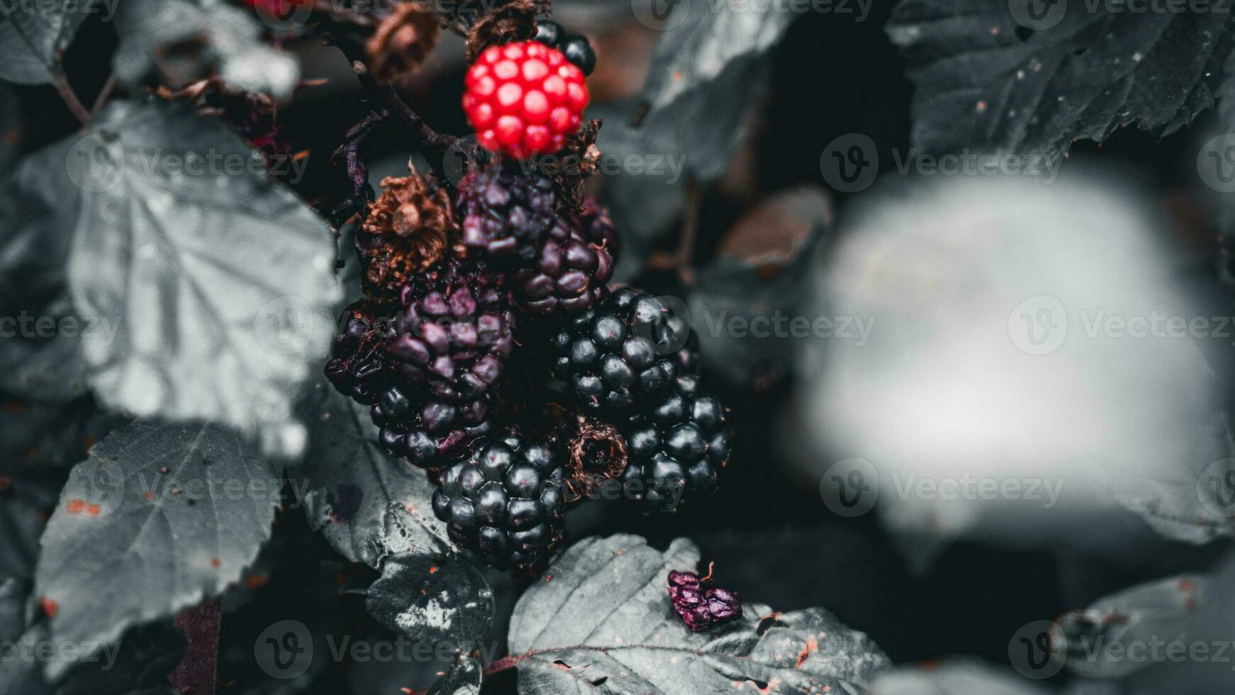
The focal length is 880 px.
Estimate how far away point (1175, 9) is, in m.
0.140
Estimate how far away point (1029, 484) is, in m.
0.165
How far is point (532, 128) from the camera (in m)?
0.116
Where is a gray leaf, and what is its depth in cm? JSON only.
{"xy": [193, 271], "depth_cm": 10.4}
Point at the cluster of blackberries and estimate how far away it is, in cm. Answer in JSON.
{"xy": [519, 357], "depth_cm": 13.1}
